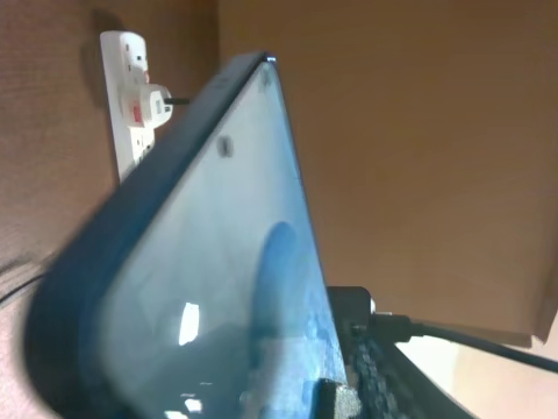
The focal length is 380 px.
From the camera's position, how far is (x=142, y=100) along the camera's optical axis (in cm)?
43.6

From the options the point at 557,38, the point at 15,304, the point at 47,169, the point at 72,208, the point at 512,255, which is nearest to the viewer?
the point at 15,304

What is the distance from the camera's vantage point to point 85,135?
0.416m

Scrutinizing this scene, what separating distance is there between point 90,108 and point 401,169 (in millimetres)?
585

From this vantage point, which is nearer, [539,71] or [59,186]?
[59,186]

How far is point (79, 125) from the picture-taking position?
1.335 ft

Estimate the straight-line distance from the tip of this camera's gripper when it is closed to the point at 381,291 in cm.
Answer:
84.1

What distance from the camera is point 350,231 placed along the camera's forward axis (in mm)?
848

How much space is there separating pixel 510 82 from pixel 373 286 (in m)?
0.517

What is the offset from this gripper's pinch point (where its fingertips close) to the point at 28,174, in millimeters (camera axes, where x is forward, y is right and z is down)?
(253, -227, -65)

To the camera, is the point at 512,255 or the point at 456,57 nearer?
the point at 456,57

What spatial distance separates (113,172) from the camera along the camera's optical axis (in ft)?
1.542

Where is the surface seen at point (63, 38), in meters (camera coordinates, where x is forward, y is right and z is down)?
(0.376, -0.208, -0.165)

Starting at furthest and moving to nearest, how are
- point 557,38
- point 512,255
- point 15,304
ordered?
1. point 512,255
2. point 557,38
3. point 15,304

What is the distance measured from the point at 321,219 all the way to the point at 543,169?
46.7 cm

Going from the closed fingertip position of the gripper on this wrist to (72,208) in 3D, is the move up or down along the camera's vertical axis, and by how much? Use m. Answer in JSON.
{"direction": "up", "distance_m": 0.034}

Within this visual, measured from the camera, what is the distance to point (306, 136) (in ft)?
2.612

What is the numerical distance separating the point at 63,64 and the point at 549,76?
781 millimetres

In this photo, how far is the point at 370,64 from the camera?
72.3 centimetres

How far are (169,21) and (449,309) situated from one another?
0.828 m

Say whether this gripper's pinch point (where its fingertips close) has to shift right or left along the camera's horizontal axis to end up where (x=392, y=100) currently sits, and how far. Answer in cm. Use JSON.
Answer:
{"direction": "right", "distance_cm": 22.1}

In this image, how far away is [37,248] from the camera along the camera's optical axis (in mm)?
364

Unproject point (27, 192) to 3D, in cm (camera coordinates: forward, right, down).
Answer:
(34.8, -22.3, -1.5)

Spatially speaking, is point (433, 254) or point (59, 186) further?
point (433, 254)

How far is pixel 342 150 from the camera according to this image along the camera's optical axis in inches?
31.06

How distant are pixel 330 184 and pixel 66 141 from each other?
53.8 centimetres

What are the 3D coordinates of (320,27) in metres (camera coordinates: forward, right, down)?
(0.722, 0.081, -0.350)
